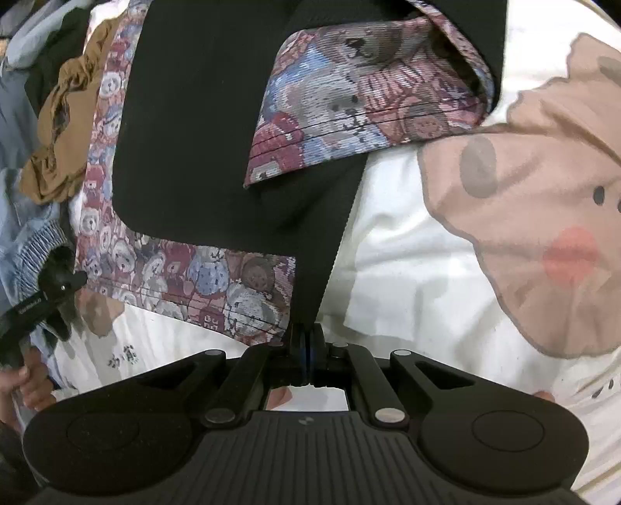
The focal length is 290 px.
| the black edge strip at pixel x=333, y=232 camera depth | 15.6 centimeters |
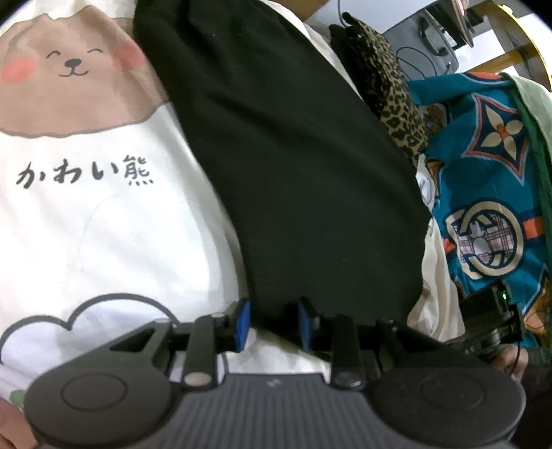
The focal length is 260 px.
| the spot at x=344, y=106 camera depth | 29.5 centimeters |
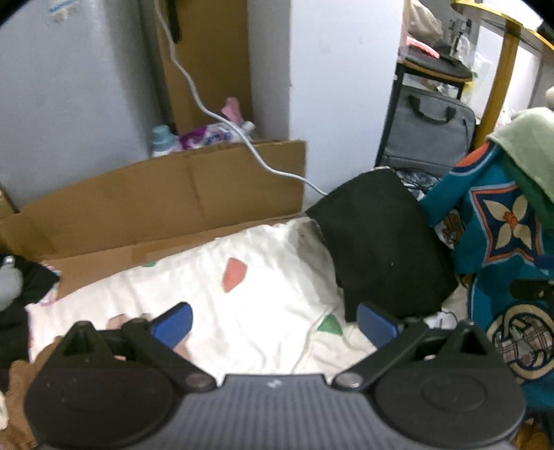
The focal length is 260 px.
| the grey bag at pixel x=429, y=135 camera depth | 68.4 centimeters |
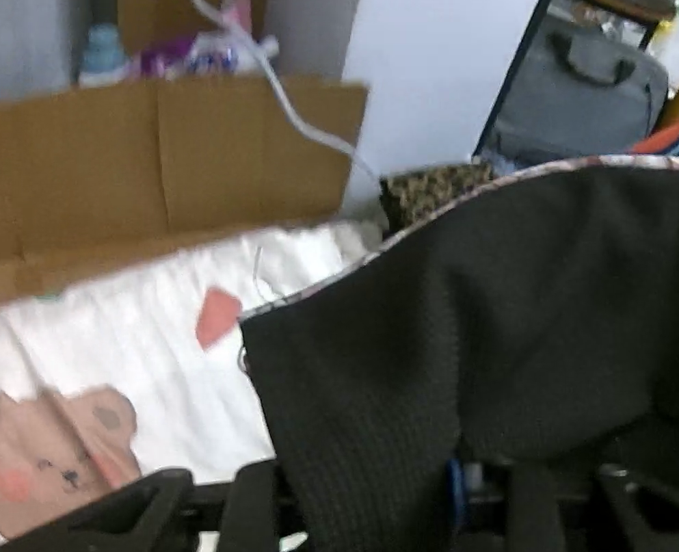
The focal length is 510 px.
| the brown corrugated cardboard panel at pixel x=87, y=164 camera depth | 52.7 centimeters |
